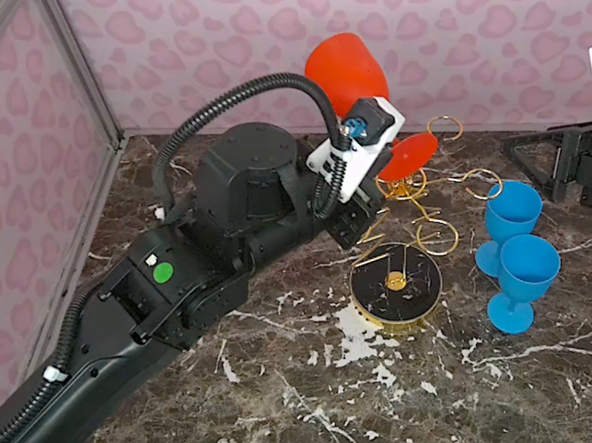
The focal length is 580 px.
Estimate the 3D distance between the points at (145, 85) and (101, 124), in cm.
13.3
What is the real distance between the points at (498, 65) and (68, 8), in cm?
80.6
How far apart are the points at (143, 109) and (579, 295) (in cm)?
93.0
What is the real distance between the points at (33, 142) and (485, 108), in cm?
86.4
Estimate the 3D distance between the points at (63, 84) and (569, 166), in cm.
96.3
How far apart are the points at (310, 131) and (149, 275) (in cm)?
83.1
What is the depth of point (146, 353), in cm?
40.7
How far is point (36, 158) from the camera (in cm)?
100.9
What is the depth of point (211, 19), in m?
1.063
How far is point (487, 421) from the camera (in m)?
0.850
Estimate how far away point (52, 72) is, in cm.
105.4
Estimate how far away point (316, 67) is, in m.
0.685
